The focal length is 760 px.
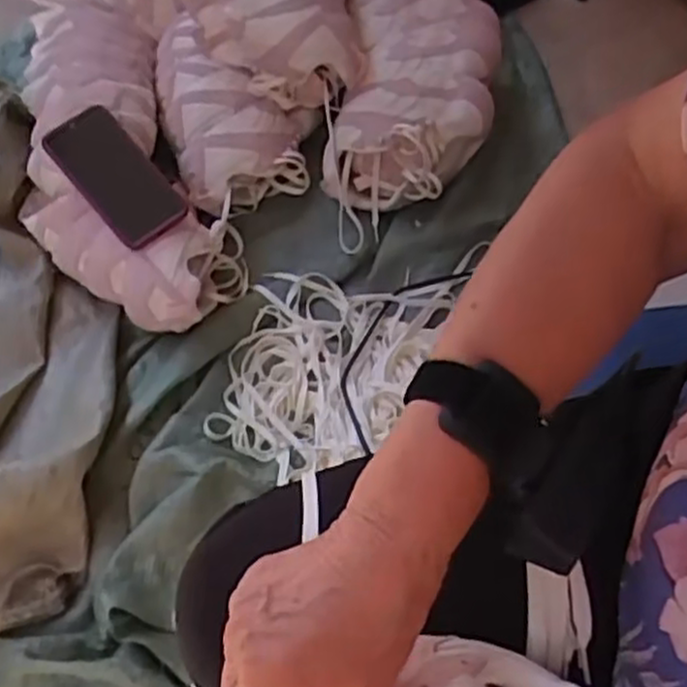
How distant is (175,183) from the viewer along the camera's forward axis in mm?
965

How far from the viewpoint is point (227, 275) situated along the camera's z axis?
93.9 cm

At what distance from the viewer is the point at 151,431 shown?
845mm

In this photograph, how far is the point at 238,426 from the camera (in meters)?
0.825

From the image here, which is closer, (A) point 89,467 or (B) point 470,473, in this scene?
(B) point 470,473

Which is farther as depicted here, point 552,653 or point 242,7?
point 242,7

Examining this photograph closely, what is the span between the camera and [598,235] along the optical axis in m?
0.309

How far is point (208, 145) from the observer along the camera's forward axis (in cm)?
91.4

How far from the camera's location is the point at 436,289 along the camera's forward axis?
89.7cm

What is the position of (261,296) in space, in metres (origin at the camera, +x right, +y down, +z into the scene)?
(-0.097, -0.056, 0.909)

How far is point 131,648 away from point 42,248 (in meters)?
0.468

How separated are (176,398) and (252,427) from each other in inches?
3.75

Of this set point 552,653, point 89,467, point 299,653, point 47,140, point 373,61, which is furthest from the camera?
point 373,61

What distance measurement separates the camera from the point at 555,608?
386 mm

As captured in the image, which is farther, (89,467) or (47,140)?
(47,140)

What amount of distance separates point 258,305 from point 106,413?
210 millimetres

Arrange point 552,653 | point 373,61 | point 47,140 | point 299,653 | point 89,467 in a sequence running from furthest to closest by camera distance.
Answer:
1. point 373,61
2. point 47,140
3. point 89,467
4. point 552,653
5. point 299,653

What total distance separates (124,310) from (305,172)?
281mm

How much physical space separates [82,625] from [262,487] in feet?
0.671

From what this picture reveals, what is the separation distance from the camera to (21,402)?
0.860m

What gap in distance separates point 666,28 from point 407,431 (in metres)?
1.005

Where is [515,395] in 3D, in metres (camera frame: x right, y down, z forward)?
(0.073, 0.022, 0.317)

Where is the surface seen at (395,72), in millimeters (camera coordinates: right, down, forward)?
(64, -333, 921)
